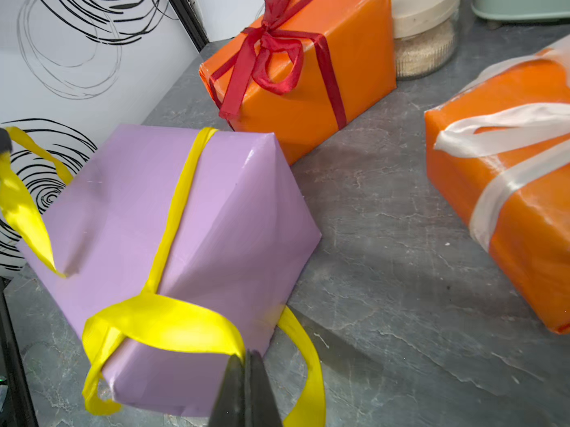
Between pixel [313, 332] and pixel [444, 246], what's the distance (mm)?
approx. 123 mm
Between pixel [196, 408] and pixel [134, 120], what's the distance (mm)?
approx. 674 mm
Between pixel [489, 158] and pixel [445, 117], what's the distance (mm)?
approx. 43 mm
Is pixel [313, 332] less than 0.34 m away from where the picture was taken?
yes
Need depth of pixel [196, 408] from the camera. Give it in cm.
approx. 17.6 cm
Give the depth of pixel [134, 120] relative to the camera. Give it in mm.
approx. 649 mm
